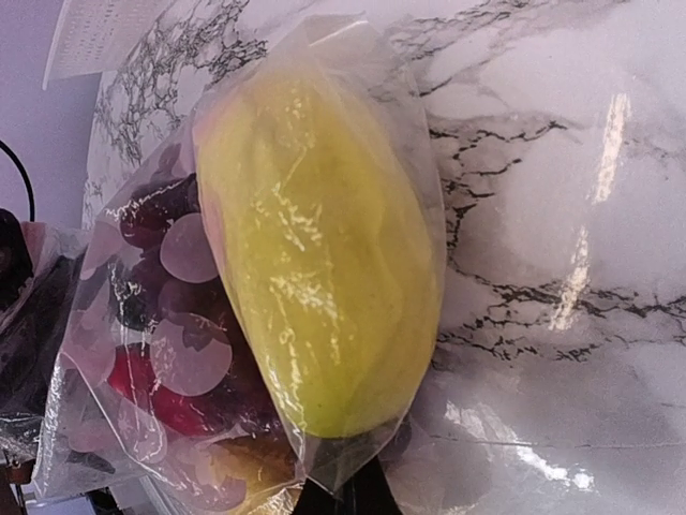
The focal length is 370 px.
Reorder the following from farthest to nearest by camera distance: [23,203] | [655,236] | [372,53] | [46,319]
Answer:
1. [23,203]
2. [46,319]
3. [372,53]
4. [655,236]

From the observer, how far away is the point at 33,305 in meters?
0.16

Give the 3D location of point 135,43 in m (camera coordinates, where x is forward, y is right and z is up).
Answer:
(0.343, -0.234, 0.248)

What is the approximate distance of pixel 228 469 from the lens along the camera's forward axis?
0.391 ft

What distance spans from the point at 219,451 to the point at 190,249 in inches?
3.03

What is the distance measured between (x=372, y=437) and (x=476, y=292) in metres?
0.06

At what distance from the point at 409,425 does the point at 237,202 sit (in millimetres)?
99

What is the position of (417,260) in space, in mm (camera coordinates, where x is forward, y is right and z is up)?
(86, 20, -1)

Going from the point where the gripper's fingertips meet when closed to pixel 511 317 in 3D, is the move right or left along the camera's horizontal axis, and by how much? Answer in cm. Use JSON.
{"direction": "right", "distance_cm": 5.2}

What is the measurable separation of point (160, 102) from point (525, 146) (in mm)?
300

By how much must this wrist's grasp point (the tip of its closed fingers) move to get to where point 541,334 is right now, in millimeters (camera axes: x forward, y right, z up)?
(0, 59, 29)

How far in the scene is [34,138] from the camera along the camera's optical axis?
512 mm

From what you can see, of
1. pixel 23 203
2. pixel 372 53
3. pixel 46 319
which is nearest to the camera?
pixel 372 53

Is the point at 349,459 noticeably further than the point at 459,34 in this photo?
No

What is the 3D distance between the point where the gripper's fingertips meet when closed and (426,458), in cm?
4.8

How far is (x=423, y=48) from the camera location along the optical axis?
115mm

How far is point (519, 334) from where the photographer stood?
99 millimetres

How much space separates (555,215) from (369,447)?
0.08 metres

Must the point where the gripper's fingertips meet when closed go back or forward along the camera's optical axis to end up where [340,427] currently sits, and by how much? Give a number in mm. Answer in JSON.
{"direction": "back", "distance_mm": 20}

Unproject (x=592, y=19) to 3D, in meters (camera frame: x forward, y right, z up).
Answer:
(0.075, 0.076, 0.069)

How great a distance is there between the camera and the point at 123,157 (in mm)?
363

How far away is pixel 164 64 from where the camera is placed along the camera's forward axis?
0.28 metres

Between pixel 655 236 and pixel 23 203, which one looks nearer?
pixel 655 236

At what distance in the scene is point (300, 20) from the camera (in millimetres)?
158

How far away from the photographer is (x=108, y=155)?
16.52 inches

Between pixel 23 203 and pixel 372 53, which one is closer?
pixel 372 53

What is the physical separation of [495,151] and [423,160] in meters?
0.03
